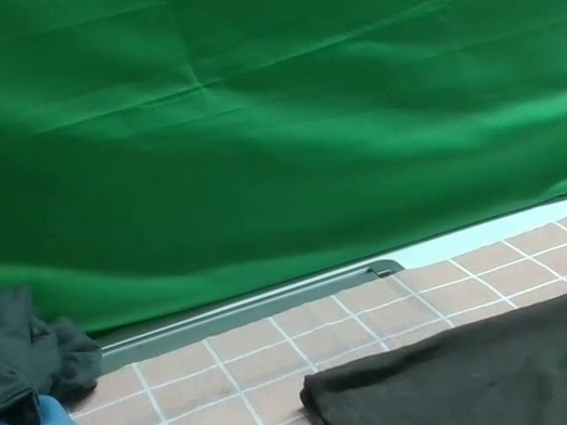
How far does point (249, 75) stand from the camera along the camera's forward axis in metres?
0.671

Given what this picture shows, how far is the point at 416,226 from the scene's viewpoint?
29.56 inches

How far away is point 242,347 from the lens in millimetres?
649

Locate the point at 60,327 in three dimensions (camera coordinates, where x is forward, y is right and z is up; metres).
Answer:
(0.644, -0.143, -0.074)

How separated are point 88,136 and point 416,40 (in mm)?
246

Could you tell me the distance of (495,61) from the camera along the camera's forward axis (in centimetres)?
74.3

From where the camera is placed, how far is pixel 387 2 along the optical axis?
694mm

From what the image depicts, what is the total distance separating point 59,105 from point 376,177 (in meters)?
0.234

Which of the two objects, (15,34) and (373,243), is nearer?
(15,34)

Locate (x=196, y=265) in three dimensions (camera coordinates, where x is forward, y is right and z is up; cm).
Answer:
(69.4, -6.0, -3.7)

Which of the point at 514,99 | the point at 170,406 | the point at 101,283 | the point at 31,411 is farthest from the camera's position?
the point at 514,99

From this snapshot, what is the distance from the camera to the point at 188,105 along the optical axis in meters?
0.660

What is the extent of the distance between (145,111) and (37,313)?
151mm

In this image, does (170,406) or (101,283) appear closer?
(170,406)

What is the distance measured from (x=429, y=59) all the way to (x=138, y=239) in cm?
25.0

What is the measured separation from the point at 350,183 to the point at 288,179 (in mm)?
49

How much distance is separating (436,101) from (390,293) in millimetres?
154

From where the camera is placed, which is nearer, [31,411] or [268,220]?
[31,411]

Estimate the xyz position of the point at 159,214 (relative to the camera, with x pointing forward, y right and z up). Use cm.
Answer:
(67.3, -8.3, -0.1)

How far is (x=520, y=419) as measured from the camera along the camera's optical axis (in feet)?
1.665

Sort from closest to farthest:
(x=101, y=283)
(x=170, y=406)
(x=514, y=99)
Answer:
(x=170, y=406), (x=101, y=283), (x=514, y=99)

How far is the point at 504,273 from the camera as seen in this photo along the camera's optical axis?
0.692 meters

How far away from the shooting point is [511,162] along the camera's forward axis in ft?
2.510
